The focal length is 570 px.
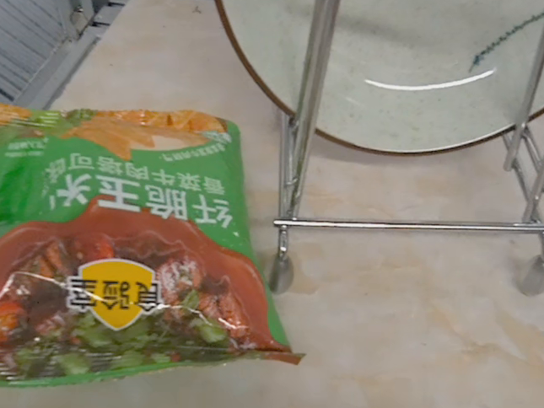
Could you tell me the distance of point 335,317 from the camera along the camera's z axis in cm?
23.3

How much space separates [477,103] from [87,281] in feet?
0.596

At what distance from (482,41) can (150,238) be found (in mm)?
160

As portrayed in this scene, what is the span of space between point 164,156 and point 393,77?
0.105 metres

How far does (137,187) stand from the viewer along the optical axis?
213mm

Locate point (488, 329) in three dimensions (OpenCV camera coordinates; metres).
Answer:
(0.089, 0.050, 0.234)

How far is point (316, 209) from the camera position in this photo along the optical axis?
0.905 feet

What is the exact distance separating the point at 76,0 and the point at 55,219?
0.294m

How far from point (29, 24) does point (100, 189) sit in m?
0.256

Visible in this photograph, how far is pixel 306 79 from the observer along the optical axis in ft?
0.703

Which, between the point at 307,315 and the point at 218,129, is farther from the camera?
the point at 218,129

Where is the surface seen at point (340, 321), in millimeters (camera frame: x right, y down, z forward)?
(28, 47, 231)

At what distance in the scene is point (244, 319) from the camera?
20.1 centimetres

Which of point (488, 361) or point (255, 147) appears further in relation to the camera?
point (255, 147)

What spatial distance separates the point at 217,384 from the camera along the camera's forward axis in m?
0.208

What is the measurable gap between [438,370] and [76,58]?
0.315 m

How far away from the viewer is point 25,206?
0.690ft

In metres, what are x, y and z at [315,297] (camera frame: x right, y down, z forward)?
(0.019, 0.039, 0.240)

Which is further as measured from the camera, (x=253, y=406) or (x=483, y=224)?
(x=483, y=224)

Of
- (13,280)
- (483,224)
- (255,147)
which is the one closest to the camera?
(13,280)

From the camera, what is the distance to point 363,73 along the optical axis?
0.838 feet

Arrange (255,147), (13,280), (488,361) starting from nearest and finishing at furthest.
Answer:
(13,280) < (488,361) < (255,147)

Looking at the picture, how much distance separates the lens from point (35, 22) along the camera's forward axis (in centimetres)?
41.5
